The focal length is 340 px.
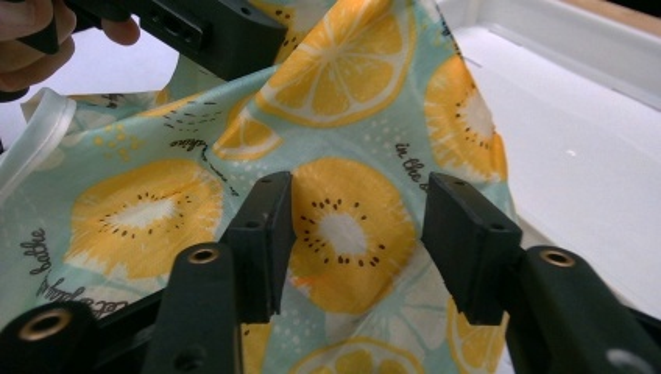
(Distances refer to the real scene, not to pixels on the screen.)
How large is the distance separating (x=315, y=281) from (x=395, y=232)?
35 millimetres

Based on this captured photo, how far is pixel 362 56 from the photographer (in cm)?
11.5

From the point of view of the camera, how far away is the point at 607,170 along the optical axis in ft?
0.700

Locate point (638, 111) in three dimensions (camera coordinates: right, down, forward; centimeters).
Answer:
(22.4, -5.5, 24.5)

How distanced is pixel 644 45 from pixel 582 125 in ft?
0.245

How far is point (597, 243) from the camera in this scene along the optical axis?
0.604ft

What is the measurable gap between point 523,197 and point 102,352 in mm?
215

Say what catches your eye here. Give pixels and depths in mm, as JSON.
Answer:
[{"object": "cloth", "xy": [351, 70], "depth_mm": 115}]

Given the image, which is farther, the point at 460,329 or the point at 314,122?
the point at 314,122

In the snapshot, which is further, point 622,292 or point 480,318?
point 622,292

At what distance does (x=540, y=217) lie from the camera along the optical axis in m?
0.196

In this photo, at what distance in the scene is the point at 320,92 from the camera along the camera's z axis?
116 mm

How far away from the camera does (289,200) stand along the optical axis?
0.312 ft

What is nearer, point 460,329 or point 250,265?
point 250,265

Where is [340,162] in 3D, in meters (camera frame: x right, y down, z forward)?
(0.004, -0.008, 0.119)

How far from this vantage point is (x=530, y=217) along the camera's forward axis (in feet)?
0.642

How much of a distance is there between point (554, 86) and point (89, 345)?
0.321m

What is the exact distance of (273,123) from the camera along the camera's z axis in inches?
4.70
